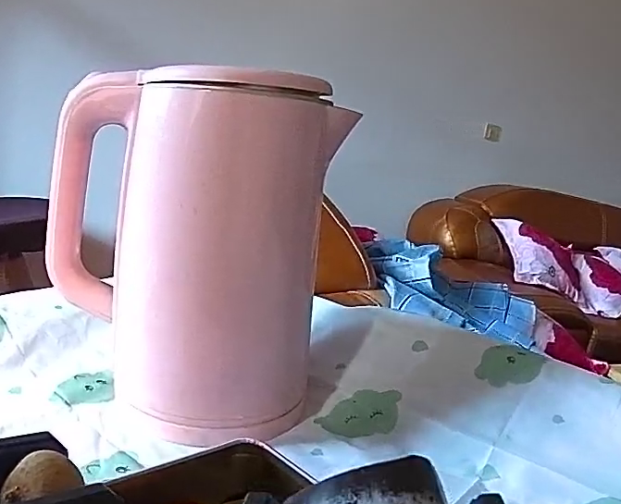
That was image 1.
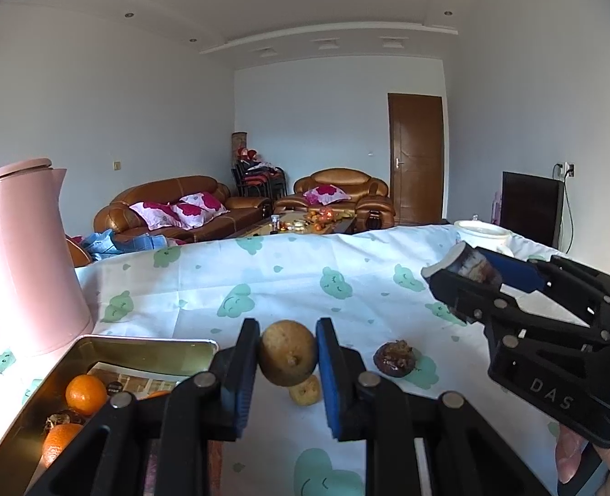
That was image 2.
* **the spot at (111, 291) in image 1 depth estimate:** 15.3 in
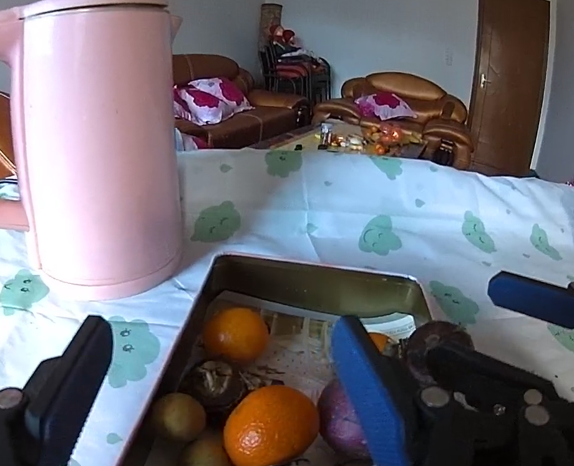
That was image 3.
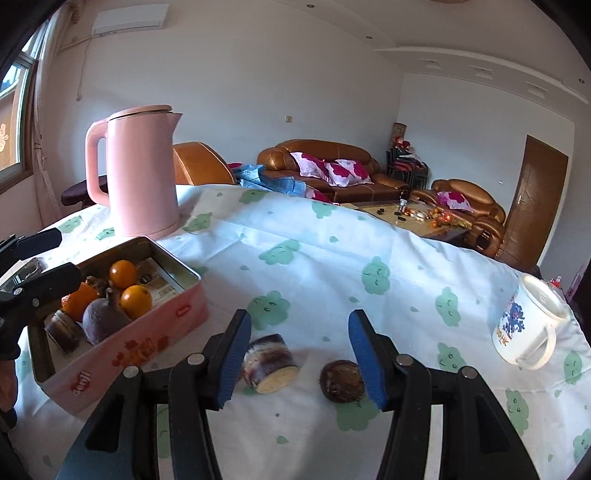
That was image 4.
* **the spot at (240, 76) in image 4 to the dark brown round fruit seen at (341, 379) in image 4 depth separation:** 75.5 in
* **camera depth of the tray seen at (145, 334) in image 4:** 6.0 in
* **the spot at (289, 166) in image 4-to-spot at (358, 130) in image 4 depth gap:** 38.6 in
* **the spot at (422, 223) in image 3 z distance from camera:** 17.3 in
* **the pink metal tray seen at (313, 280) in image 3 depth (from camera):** 10.5 in
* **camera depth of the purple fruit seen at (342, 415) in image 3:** 6.5 in
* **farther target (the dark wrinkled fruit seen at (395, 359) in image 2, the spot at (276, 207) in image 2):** the spot at (276, 207) in image 2
